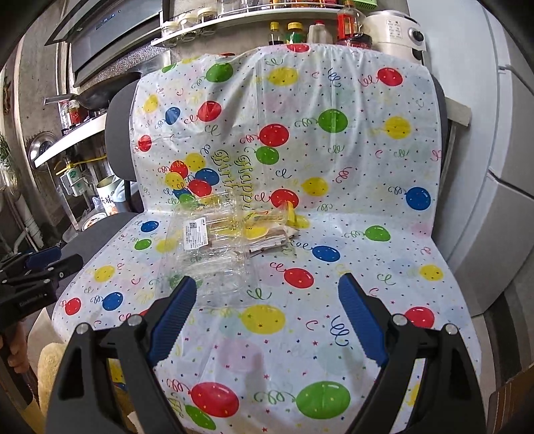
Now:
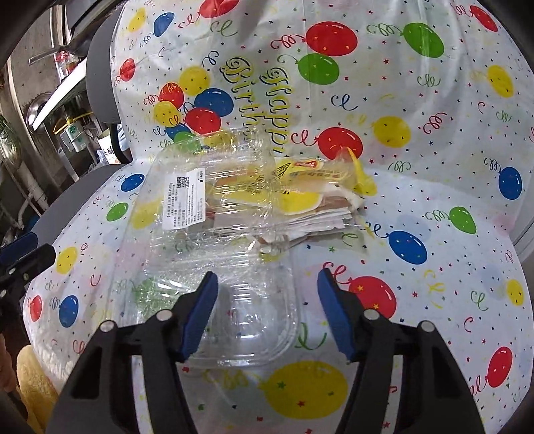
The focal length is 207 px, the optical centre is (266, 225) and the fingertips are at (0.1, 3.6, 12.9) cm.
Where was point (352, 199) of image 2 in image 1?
[288, 230]
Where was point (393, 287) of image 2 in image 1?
[312, 273]
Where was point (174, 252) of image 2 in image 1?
[191, 261]
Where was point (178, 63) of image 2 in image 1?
[184, 148]
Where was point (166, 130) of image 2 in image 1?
[174, 191]
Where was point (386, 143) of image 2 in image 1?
[312, 194]
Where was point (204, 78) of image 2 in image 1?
[201, 161]
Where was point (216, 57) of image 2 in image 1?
[209, 149]
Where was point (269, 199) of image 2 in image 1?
[240, 232]
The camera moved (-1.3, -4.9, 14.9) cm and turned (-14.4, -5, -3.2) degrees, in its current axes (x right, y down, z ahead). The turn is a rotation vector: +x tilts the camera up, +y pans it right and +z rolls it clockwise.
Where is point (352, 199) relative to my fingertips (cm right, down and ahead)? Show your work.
Same point in image 1: (288, 230)
Lens distortion: too large to triangulate
Depth by eye ≈ 18.2 cm
Right of the camera ≈ 8.1 cm
Down from the camera ≈ -2.4 cm
From the fingertips = (right, down, depth) - fingertips = (8.1, -2.4, 18.2) - (0.1, 3.6, 12.9) = (8.0, -6.0, 5.3) cm
Would closing now pinch that exact spot? no
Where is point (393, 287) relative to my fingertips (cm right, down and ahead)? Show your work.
Same point in image 1: (312, 273)
Lens distortion: too large to triangulate
Depth by eye ≈ 13.5 cm
Right of the camera ≈ 10.0 cm
Down from the camera ≈ 4.9 cm
From the fingertips = (right, down, depth) - fingertips = (10.0, 4.9, 13.5) - (0.1, 3.6, 12.9) = (9.9, 1.3, 0.6) cm
Would closing now pinch that exact spot? no
